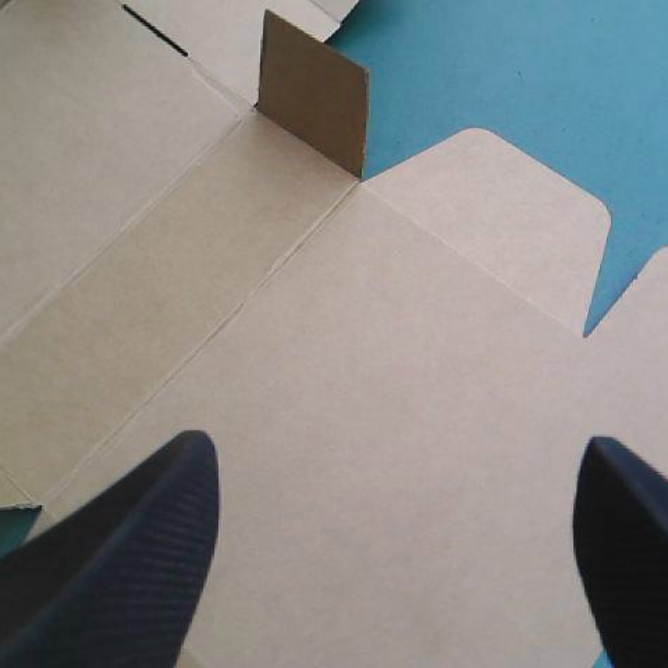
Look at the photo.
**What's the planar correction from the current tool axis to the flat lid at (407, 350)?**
right 0.8 cm, then down 10.8 cm

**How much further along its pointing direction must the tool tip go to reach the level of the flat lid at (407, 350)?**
~29.2 cm

